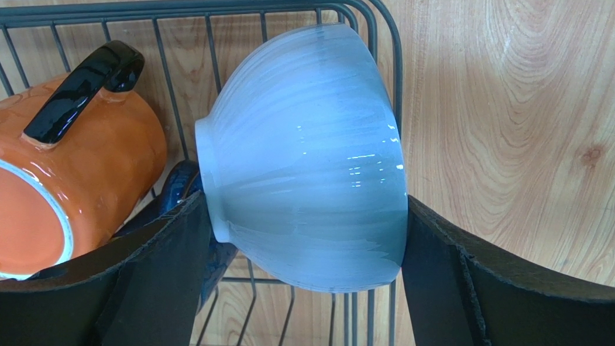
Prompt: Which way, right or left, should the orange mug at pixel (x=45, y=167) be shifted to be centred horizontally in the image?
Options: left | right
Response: right

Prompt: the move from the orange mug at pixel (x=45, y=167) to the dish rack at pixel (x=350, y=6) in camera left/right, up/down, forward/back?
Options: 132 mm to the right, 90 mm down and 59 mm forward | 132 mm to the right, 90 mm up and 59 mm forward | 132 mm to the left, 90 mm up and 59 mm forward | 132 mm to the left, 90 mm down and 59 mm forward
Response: 132 mm to the right, 90 mm up and 59 mm forward

